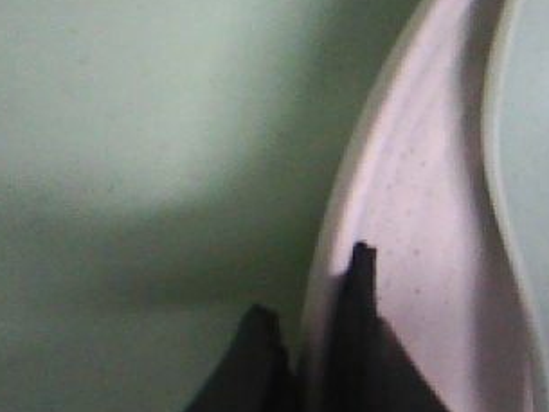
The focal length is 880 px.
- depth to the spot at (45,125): 13.5 cm
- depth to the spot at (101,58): 14.0 cm
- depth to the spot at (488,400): 16.3 cm
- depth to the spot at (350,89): 16.5 cm
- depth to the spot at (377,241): 14.7 cm
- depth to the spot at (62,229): 13.7 cm
